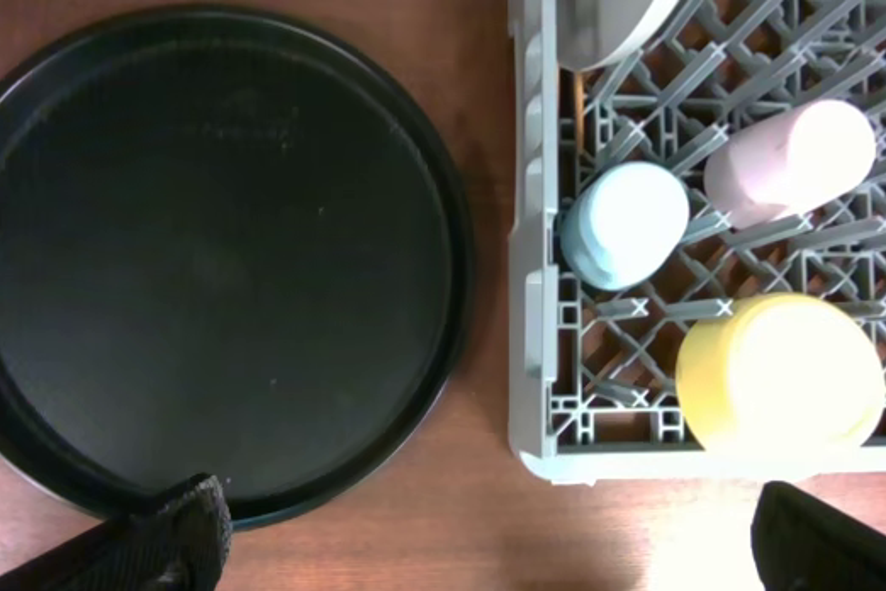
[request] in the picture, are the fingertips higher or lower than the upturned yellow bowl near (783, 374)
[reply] Lower
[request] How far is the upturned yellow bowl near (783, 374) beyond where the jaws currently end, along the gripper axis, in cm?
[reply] Approx. 19.8 cm
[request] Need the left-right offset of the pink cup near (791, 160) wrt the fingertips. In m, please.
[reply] Right 0.179 m
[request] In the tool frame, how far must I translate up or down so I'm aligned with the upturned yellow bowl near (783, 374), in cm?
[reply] Down 9.6 cm
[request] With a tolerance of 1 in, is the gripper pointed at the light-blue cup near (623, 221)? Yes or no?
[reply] No
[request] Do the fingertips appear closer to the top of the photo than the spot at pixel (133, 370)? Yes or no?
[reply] No
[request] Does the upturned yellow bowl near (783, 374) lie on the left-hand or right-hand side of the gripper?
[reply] Right
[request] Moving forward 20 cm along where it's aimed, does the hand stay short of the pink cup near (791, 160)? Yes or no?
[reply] Yes
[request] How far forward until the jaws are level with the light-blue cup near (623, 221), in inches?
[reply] Approx. 9.2 in
